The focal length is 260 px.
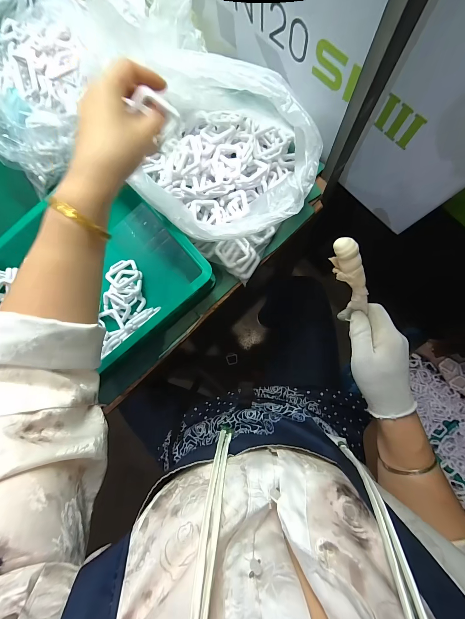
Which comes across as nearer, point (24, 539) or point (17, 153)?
point (24, 539)

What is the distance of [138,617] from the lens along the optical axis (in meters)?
0.156

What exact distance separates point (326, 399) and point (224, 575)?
1.326ft

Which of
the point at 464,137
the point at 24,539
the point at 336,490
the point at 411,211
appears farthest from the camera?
the point at 411,211

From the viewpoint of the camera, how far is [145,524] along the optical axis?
20.5 cm

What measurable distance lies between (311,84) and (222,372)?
108.8 centimetres

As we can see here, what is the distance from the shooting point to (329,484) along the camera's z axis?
0.736 feet

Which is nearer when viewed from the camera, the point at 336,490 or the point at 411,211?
the point at 336,490

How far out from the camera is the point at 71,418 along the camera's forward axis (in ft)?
0.776

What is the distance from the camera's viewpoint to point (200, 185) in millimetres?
393

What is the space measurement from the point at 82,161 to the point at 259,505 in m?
0.327

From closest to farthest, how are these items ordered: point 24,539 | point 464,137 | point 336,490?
point 24,539
point 336,490
point 464,137

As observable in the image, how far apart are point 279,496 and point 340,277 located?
224 millimetres

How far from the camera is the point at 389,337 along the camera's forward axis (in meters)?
0.297

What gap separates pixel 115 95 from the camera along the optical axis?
9.42 inches

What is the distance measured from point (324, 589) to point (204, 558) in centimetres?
7.9

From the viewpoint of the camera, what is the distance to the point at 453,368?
35.39 inches

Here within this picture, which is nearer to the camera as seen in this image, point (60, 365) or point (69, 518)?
point (69, 518)

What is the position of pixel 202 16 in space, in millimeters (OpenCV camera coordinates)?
(-48, -471, 412)

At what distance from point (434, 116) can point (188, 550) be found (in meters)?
0.448

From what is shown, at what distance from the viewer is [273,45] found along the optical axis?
1.147ft

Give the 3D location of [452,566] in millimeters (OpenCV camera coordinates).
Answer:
(162, 190, 189)

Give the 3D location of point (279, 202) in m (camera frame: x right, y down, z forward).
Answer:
(0.061, -0.142, 0.337)
